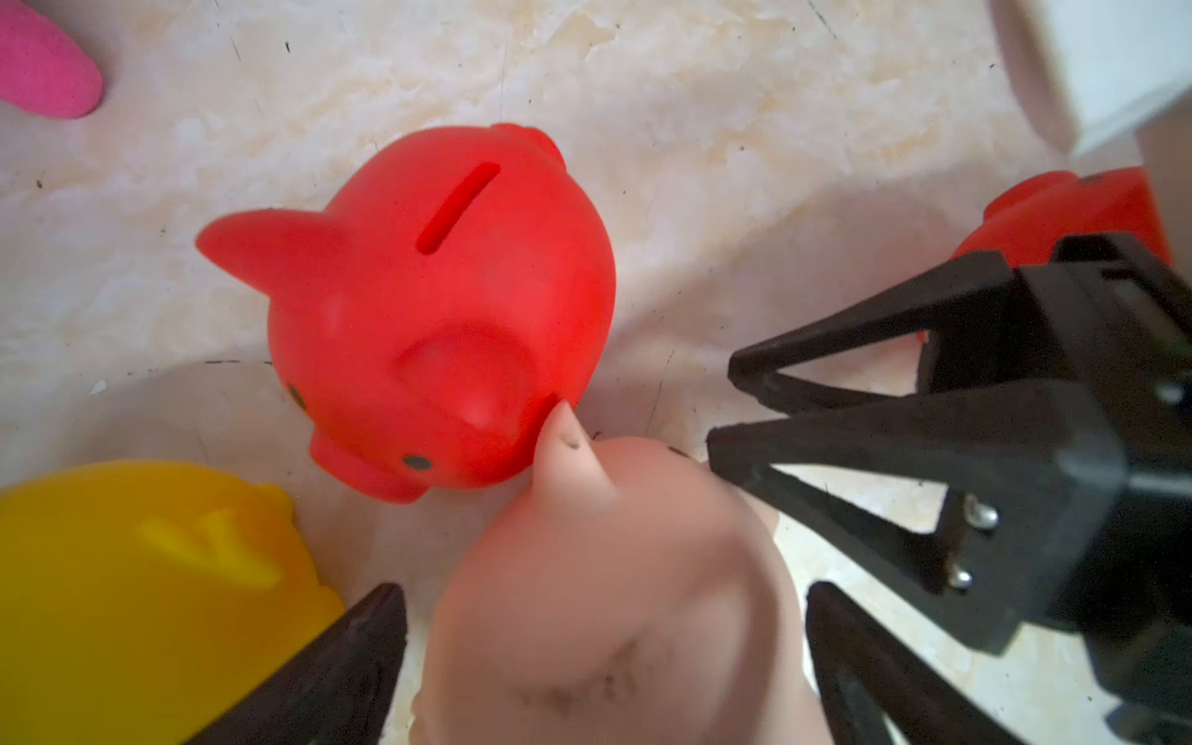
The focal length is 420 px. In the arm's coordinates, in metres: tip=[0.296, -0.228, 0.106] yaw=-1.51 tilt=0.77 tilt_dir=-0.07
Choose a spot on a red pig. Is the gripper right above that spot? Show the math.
Red pig: at (452, 308)
Going straight down, the gripper lands at: (575, 554)
Offset right in the image ≈ -0.037 m
Offset up in the image ≈ 0.063 m
Image right, in the arm's axes = (cos(yaw), sin(yaw)) = (cos(-1.51), sin(-1.51)) = (0.061, -0.998)
Image up, in the arm's axes = (-sin(yaw), cos(yaw)) = (0.998, 0.061)
Move = offset right × image right + offset up × image up = -0.037 × (0.061, -0.998) + 0.063 × (0.998, 0.061) = (0.061, 0.041) m
Goal = tip + move = (0.296, -0.228) + (0.061, 0.041) = (0.357, -0.187) m
Distance to move = √(0.061² + 0.041²) = 0.073 m
Lined up (within 0.02 m)? 0.073 ≥ 0.02, so no
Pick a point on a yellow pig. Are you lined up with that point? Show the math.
Yellow pig: at (148, 580)
Going straight down, the gripper lands at: (575, 554)
Offset right in the image ≈ -0.106 m
Offset up in the image ≈ 0.005 m (as if seen from straight overhead; perspective puts the point's pixel below the landing spot)
Image right, in the arm's axes = (cos(yaw), sin(yaw)) = (cos(-1.51), sin(-1.51)) = (0.061, -0.998)
Image up, in the arm's axes = (-sin(yaw), cos(yaw)) = (0.998, 0.061)
Move = offset right × image right + offset up × image up = -0.106 × (0.061, -0.998) + 0.005 × (0.998, 0.061) = (-0.001, 0.106) m
Goal = tip + move = (0.296, -0.228) + (-0.001, 0.106) = (0.295, -0.122) m
Distance to move = √((-0.001)² + 0.106²) = 0.106 m
Lined up (within 0.02 m)? 0.106 ≥ 0.02, so no
